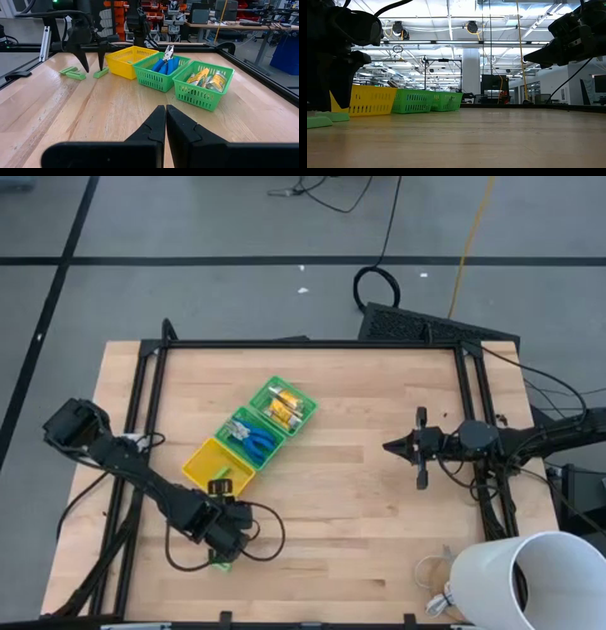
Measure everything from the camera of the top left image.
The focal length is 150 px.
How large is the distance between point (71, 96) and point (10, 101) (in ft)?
0.437

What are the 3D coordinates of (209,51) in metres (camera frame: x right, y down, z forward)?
(0.285, -0.159, 0.722)

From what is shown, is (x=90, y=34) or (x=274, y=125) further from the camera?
(x=90, y=34)

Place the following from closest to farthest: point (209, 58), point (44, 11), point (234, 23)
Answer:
point (44, 11), point (209, 58), point (234, 23)

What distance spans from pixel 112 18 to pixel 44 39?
2.206 metres

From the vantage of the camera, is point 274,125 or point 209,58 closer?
point 274,125

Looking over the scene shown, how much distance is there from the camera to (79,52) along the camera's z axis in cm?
41.8

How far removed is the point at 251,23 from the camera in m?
2.311

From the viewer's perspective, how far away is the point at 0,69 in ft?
1.609

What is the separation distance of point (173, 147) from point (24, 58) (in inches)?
28.92

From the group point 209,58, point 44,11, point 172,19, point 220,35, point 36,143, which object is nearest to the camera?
point 36,143

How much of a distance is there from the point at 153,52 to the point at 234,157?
501 mm

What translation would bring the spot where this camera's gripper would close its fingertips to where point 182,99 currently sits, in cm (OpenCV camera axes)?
(6.6, 1.5, 24.7)

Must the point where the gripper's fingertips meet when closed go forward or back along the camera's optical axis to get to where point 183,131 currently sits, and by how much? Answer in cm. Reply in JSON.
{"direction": "back", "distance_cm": 4.3}

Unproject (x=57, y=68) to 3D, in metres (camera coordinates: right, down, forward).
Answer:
(-0.312, -0.056, 0.509)

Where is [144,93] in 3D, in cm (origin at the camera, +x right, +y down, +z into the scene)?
(-1.5, 2.1, 38.8)

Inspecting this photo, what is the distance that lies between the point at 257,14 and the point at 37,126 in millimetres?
4363

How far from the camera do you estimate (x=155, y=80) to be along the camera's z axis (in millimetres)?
377

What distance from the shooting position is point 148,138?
0.060m

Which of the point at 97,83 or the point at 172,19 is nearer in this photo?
the point at 97,83

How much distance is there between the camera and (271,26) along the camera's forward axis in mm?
2247

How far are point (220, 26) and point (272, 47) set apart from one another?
1.433 metres

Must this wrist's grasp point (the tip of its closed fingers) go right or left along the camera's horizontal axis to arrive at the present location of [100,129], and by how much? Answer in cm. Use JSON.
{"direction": "left", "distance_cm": 10.3}

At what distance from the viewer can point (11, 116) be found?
0.302 meters

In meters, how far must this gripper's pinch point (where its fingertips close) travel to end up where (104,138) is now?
0.190

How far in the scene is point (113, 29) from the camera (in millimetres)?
2652

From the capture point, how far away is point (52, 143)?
24.8 cm
